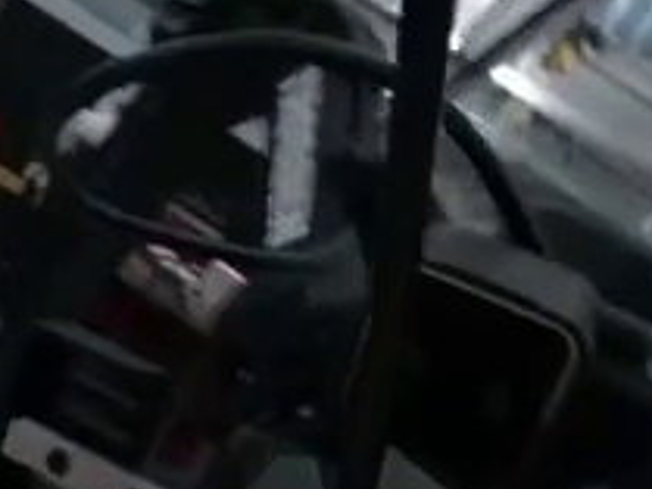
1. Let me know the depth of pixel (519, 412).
~243mm
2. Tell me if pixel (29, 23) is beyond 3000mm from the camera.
yes
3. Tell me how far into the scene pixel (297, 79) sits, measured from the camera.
~463mm
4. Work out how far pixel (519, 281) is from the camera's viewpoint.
~243mm
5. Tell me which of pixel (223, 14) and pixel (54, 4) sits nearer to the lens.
pixel (223, 14)
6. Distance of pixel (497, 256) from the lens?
~250mm
